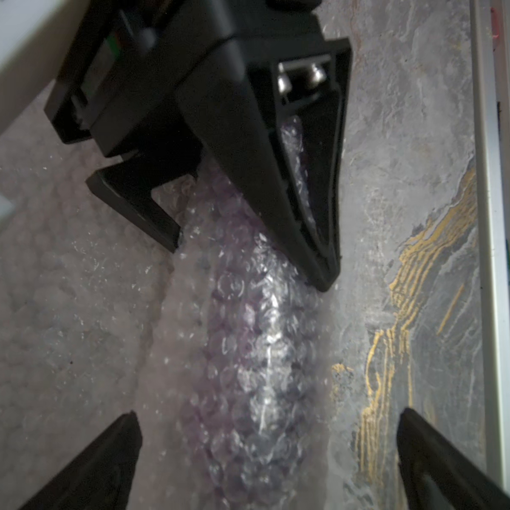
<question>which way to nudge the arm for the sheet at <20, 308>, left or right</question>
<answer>left</answer>
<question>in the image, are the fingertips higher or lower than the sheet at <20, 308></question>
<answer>lower</answer>
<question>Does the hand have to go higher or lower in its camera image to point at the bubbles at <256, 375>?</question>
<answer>up</answer>
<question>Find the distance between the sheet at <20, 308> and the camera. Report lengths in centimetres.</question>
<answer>roughly 15.2 centimeters</answer>
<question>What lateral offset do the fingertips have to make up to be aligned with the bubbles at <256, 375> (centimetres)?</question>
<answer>left 0.4 centimeters</answer>
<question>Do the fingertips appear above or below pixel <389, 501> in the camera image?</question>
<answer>above</answer>
